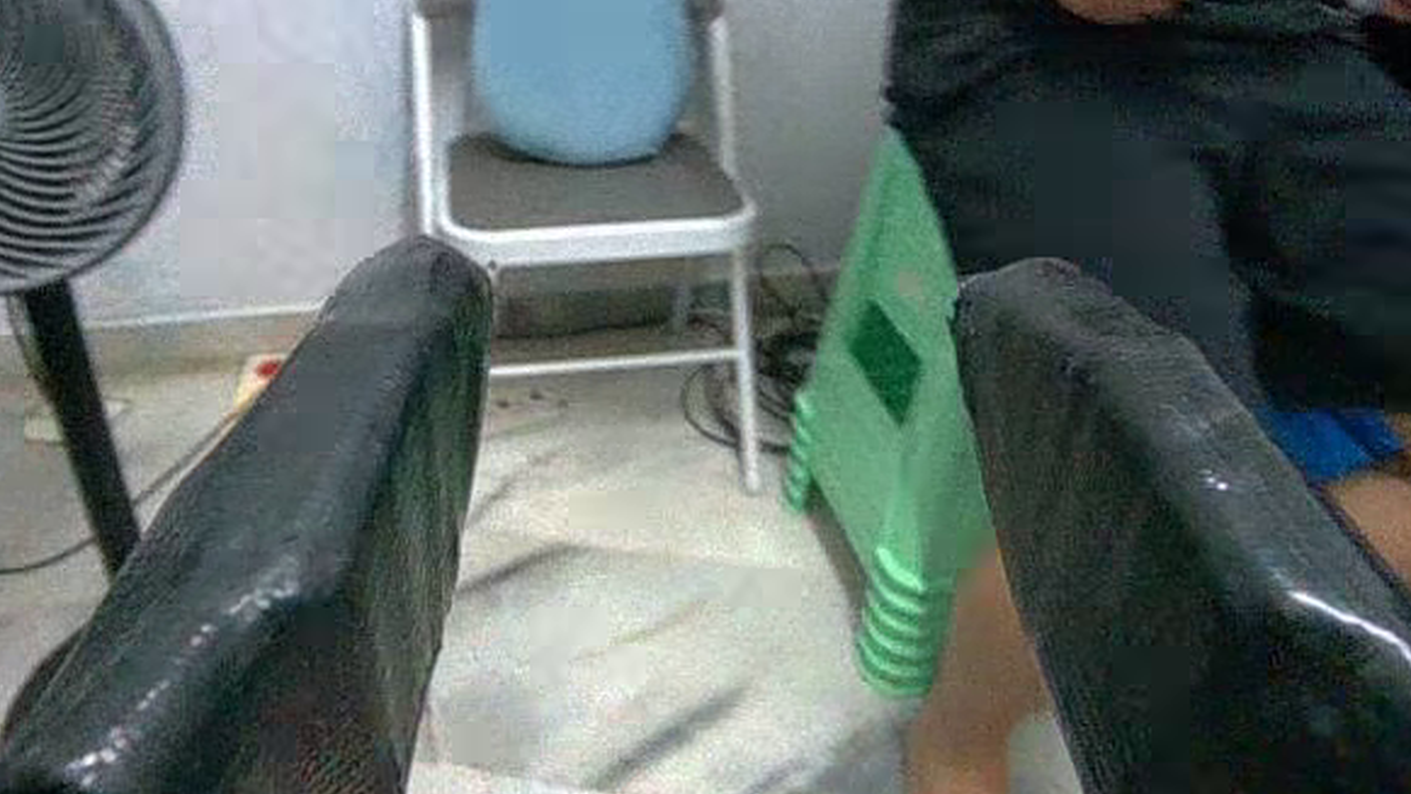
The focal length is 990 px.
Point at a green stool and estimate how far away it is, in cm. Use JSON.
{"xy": [880, 426], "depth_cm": 96.7}
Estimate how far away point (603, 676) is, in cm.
101.4
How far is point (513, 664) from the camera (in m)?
1.023
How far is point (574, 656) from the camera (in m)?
1.033
